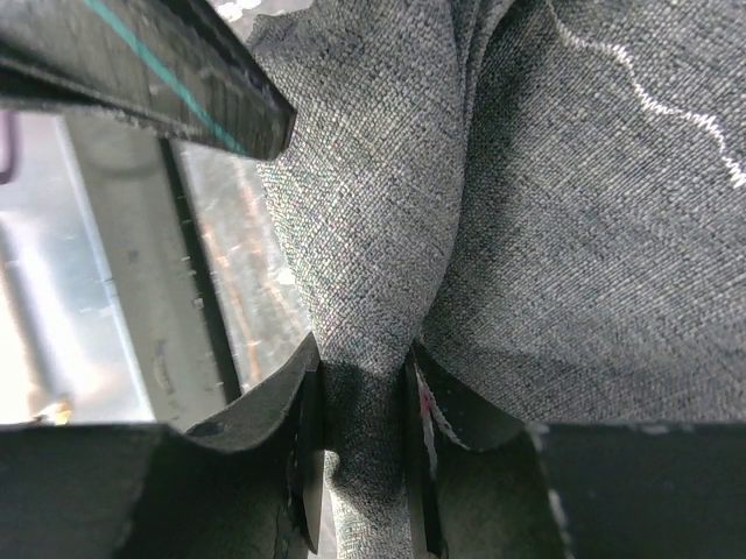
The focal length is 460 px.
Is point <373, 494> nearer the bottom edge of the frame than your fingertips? yes
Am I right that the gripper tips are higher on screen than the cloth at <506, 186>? no
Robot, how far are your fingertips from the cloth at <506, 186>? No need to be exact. about 7 cm
